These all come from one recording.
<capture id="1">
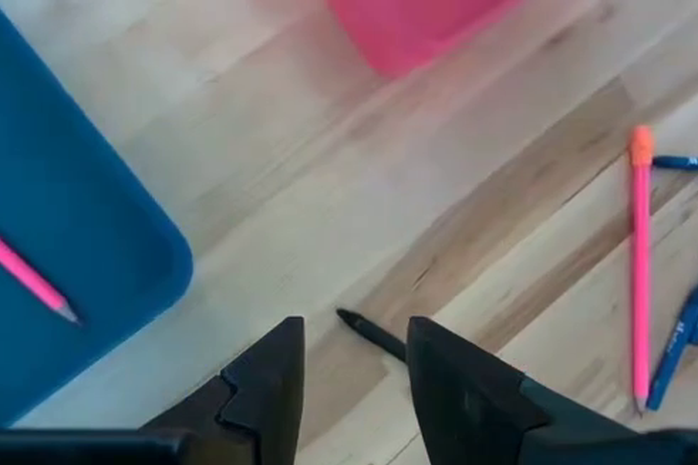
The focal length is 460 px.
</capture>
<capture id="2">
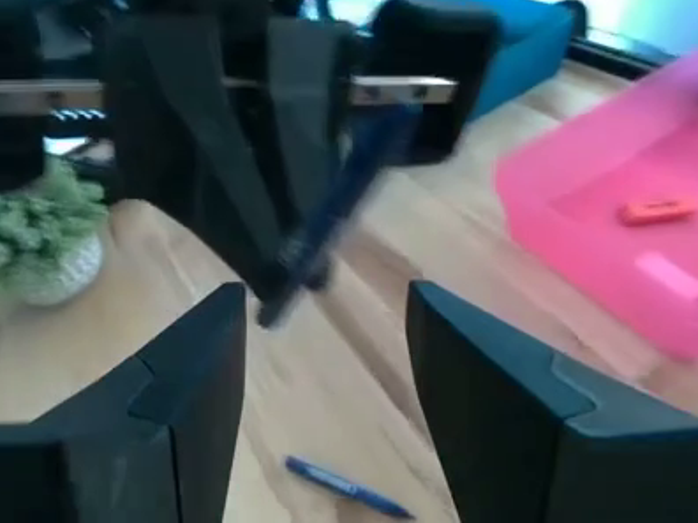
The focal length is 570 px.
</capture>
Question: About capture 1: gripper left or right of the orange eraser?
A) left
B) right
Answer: A

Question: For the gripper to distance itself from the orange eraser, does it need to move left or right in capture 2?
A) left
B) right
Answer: A

